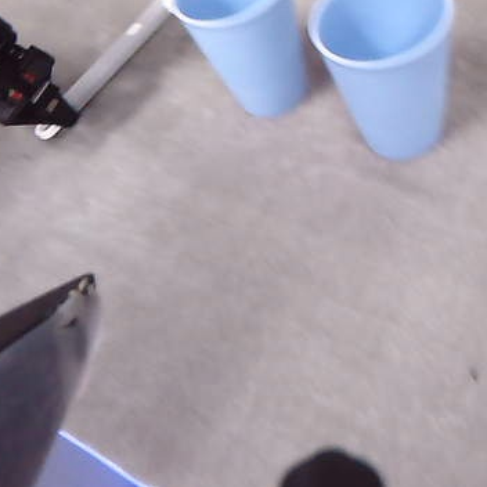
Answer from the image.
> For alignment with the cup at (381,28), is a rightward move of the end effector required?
Yes.
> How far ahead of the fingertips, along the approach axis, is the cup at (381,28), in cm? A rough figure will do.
30 centimetres.
